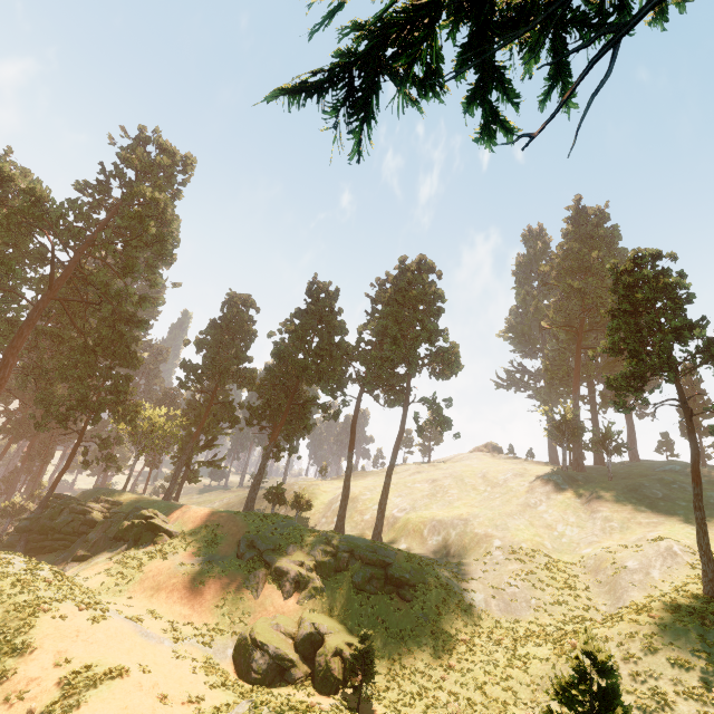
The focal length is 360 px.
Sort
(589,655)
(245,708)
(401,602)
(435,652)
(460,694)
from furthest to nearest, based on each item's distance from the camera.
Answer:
(401,602)
(435,652)
(460,694)
(245,708)
(589,655)

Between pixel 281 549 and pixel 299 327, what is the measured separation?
23.9 metres

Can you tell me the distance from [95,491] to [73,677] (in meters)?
36.1

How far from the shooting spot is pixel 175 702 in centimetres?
1670

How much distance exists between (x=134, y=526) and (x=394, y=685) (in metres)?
26.0

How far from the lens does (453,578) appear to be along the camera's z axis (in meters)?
29.6

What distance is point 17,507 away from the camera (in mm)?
47656

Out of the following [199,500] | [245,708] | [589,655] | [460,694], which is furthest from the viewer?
[199,500]

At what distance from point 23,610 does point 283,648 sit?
14.2m

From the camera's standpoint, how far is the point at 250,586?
2695cm

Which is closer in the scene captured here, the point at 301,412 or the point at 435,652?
the point at 435,652

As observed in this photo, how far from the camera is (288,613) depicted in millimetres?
25703

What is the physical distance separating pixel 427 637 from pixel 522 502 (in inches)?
932

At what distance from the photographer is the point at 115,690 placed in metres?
15.7

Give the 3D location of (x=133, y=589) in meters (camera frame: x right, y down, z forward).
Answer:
(-16.13, 16.78, 25.75)

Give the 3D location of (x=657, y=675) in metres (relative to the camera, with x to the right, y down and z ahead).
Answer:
(14.08, 14.92, 16.72)

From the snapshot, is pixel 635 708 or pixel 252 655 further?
pixel 252 655

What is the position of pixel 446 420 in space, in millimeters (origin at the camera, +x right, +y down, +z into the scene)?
(10204, 7162, 40562)

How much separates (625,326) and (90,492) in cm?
6003

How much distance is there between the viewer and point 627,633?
19266 mm

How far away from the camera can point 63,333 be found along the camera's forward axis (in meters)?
47.2

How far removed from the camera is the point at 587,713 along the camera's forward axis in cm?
777

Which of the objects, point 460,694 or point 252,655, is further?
point 252,655
